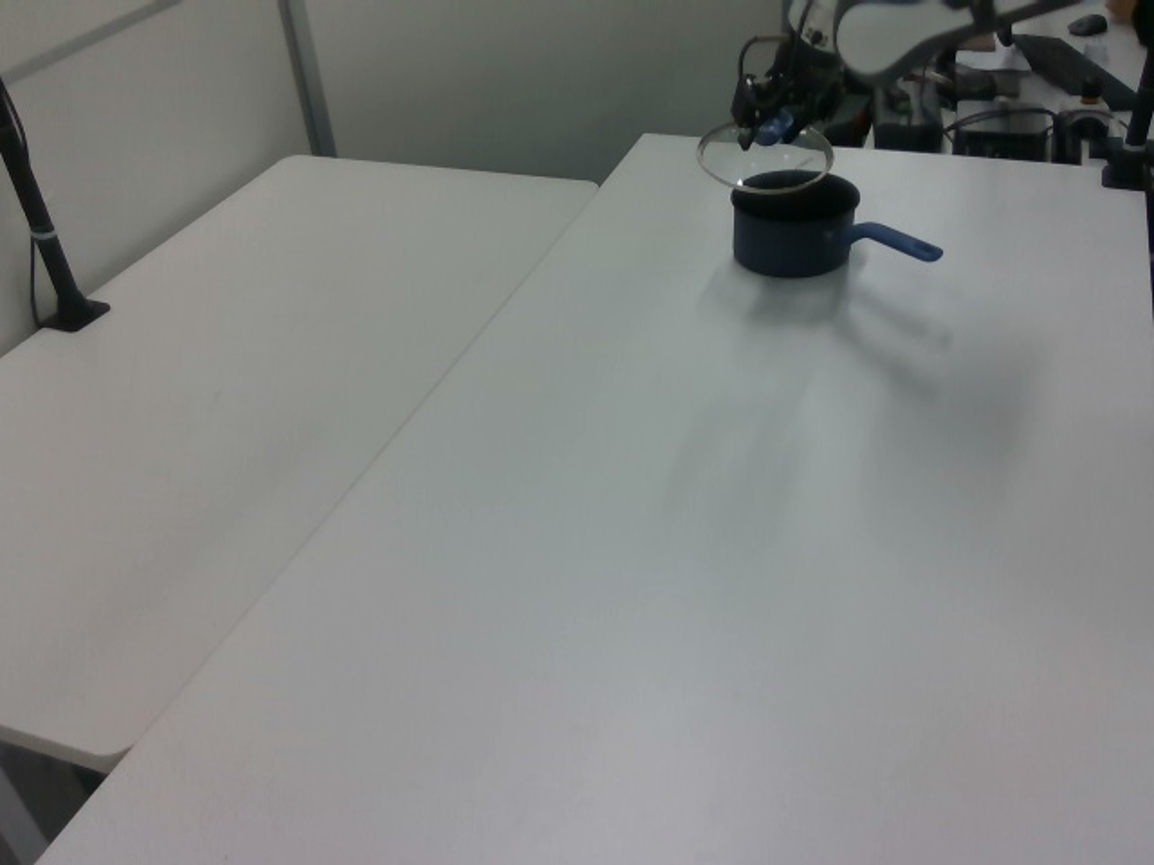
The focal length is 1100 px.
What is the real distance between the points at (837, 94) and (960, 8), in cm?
32.3
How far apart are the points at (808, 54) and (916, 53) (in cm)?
19.6
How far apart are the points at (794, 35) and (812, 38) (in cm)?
3.8
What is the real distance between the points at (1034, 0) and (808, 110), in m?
0.378
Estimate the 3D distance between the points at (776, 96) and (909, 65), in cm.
24.8
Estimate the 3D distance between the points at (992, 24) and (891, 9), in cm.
9.3
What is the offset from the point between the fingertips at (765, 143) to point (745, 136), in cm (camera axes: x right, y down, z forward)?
-3.0, 0.1, -3.6
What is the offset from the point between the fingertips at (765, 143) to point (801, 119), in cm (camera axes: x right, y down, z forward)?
3.9, -2.1, -2.7
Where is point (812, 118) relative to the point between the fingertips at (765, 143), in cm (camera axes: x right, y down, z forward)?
5.1, -2.1, -3.6
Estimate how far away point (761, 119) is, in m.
1.303
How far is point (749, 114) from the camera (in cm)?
128.7
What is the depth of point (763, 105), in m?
1.296
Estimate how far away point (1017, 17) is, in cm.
96.4
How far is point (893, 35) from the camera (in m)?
1.027
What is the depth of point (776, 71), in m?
1.251
